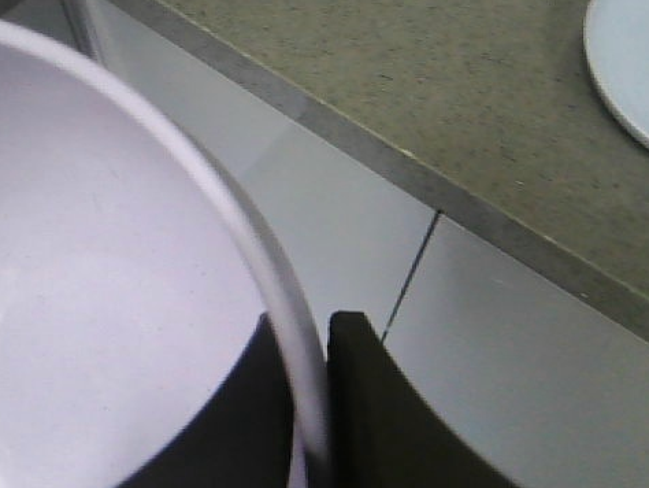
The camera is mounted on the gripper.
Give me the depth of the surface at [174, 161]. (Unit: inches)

About 5.1 inches from the camera.

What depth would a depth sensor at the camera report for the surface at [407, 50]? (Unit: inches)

Approximately 21.3 inches.

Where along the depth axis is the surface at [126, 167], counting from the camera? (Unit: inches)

The surface at [126, 167] sits about 5.4 inches away.

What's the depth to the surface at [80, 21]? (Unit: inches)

Close to 24.5 inches.

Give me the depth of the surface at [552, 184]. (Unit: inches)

Looks like 18.2 inches.

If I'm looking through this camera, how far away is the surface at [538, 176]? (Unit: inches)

Estimated at 18.6 inches.

